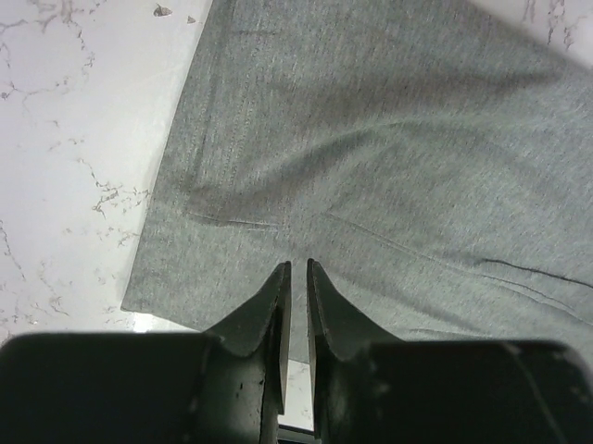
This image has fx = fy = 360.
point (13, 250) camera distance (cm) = 26
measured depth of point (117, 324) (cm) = 30
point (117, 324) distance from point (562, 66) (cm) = 36
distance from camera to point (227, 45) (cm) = 19
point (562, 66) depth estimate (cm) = 20
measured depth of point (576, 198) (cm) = 25
